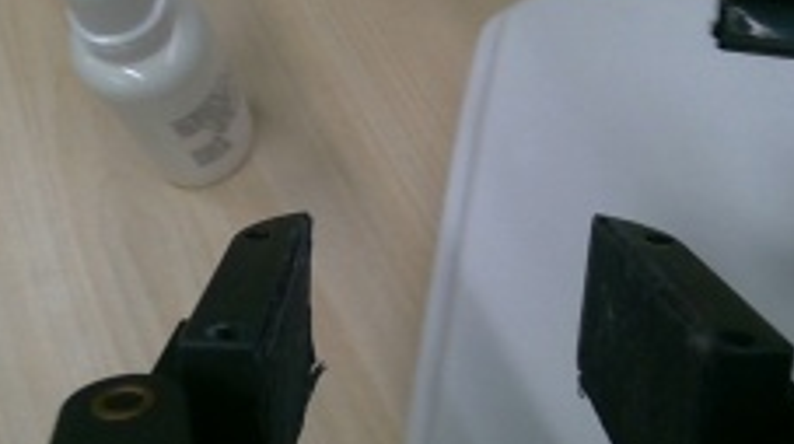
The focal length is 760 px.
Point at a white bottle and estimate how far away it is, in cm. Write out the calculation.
Position in the image: (145, 54)
Opposite edges: (90, 86), (191, 1)
Size in pixels = √((191 − 90)² + (86 − 1)²) = 132 px
Physical size ≈ 2.8 cm
Depth = focal length × physical size / size in pixels = 760 × 2.8 / 132 = 16.1 cm
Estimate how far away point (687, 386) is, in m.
0.07
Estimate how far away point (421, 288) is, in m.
0.19
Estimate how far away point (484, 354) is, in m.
0.18
